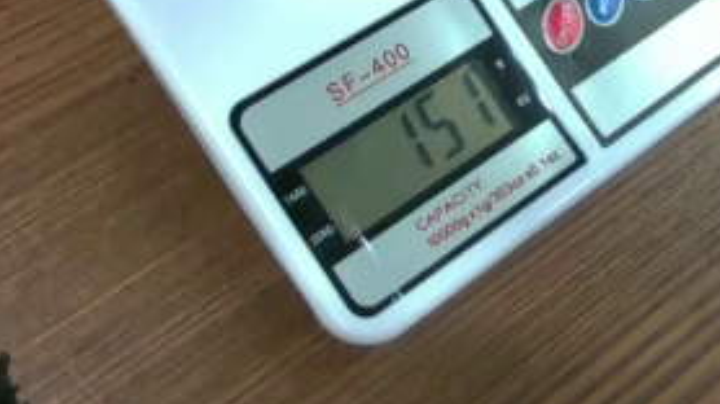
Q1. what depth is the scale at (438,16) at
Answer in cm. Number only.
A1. 20.5

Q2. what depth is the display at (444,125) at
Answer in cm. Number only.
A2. 19.9

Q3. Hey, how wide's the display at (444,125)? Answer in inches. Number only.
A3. 0.8

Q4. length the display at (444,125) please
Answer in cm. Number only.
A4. 4.9

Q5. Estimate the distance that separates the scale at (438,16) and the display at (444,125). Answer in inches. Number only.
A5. 1.1

